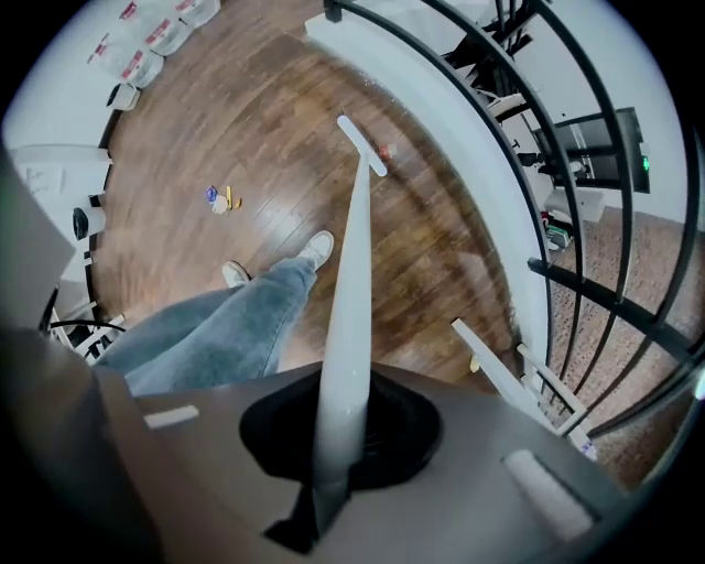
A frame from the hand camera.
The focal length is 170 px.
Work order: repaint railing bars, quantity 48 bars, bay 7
1. Find the distance between pixel 462,306 and the camera. Round it.
78 centimetres
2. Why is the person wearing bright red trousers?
The trousers are blue, not red.
3. 5 centimetres — is the point @ 354,275 closer than that to the camera?
no
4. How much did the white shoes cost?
The photo can't tell me what the shoes cost.
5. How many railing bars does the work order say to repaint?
48 bars
6. How far away from the viewer does pixel 453,181 sit? Round it.
57 centimetres
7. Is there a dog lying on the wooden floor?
No, there's no dog.
